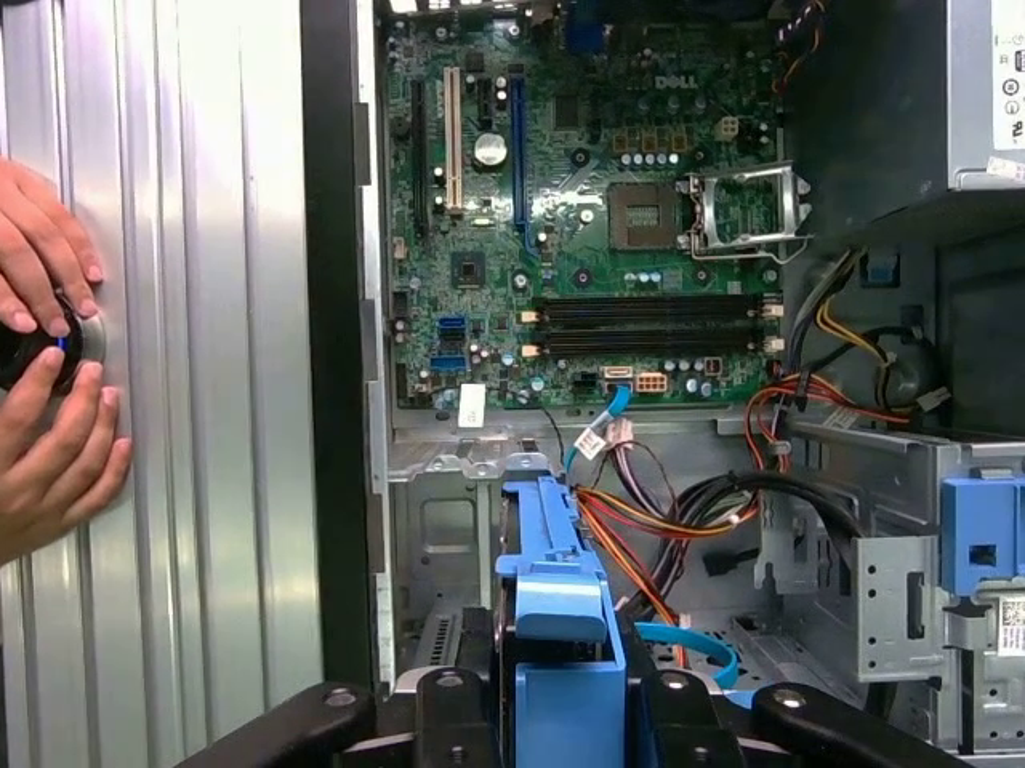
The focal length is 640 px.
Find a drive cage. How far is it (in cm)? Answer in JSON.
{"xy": [867, 544], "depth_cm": 25.8}
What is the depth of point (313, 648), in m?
0.424
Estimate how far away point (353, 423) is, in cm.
24.3
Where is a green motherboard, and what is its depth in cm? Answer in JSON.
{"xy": [594, 208], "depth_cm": 39.7}
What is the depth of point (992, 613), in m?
0.260
